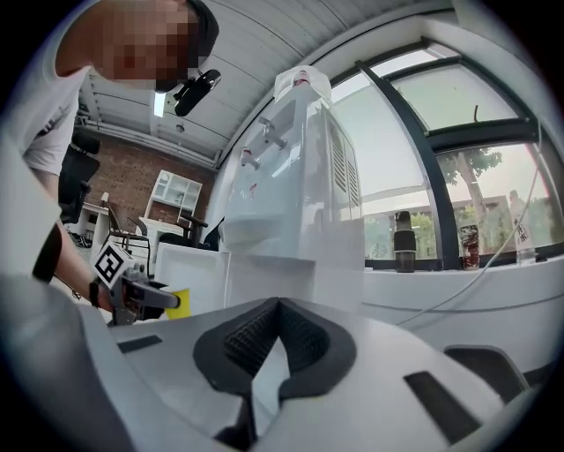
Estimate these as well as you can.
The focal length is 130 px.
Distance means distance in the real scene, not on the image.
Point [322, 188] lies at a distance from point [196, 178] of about 3.74m.
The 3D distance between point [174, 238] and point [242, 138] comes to 2.35m.
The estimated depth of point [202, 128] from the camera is 2.23m.
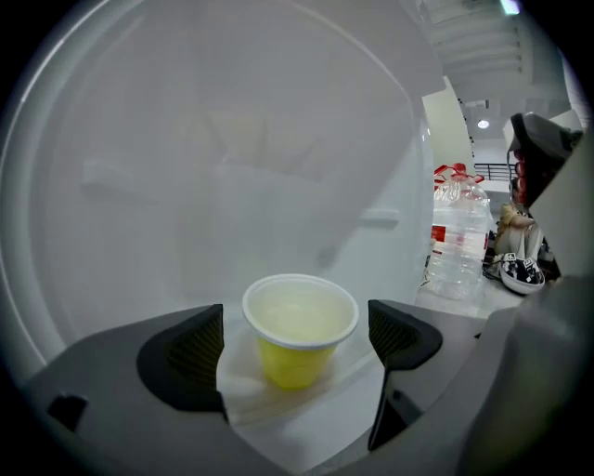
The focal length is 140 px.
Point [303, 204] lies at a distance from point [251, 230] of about 0.09m.
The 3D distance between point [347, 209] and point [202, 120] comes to 0.25m.
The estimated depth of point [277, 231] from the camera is 0.22m.
